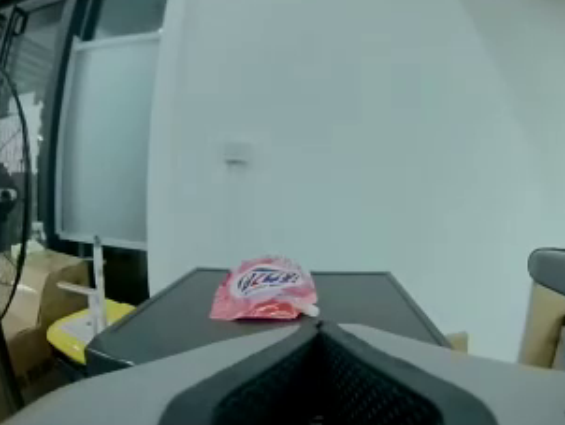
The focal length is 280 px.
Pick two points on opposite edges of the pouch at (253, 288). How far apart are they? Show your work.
Physical size ≈ 22.0 cm
Edges: (217, 288), (315, 288)
Apparent size = 315 − 217 = 98 px
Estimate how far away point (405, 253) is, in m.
1.076
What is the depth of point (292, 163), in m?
1.074
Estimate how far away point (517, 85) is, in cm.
107.5
